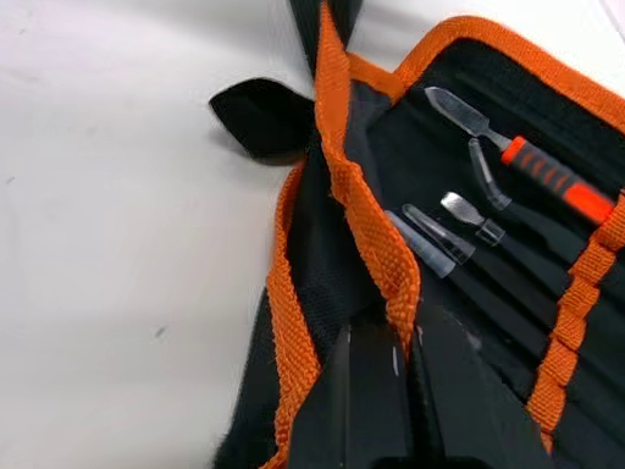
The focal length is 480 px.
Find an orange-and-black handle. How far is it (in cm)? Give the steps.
Pixel: (520, 156)
Opposite edges: (508, 147), (609, 213)
Size in pixels = sqrt((609 - 508)**2 + (213 - 147)**2) = 121 px
Real size ~ 3.9 cm
Depth = focal length * real size / size in pixels = 480 * 3.9 / 121 = 15.5 cm
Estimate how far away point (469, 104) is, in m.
0.167
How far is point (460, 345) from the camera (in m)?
0.073
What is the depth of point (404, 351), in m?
0.074
